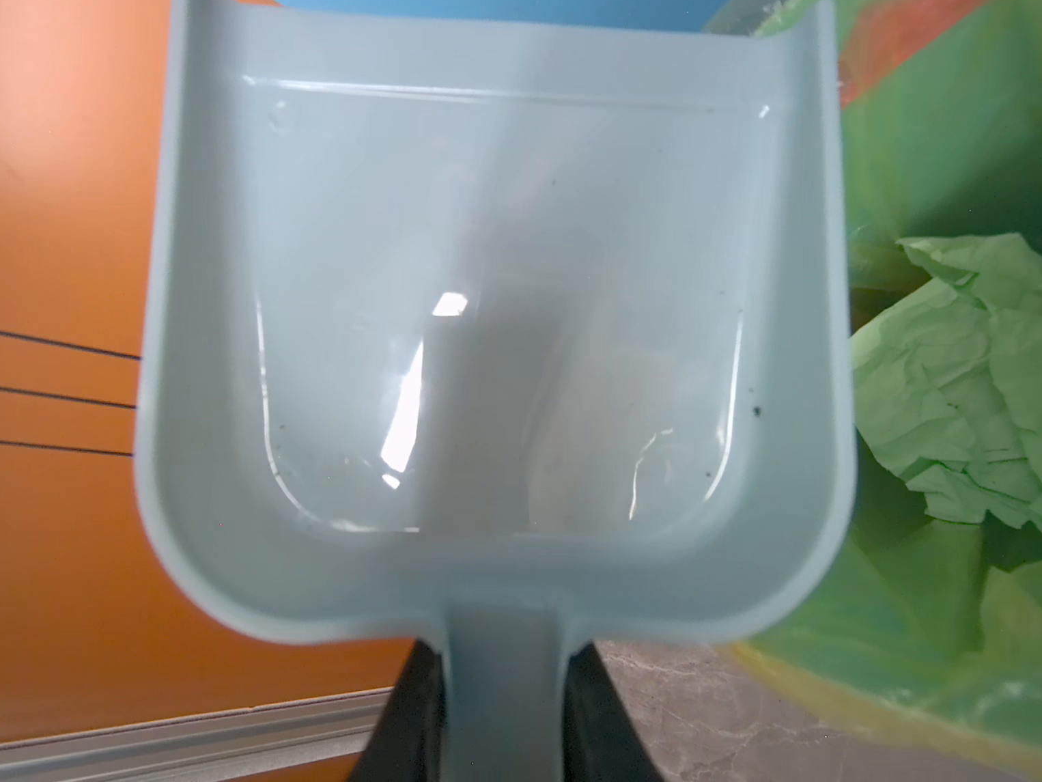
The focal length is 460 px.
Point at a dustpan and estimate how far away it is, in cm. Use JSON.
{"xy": [480, 302], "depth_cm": 10.0}
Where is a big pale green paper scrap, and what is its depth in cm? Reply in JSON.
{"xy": [1008, 413], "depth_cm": 22.2}
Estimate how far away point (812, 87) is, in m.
0.097
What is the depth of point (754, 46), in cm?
10.0
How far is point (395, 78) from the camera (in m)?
0.098
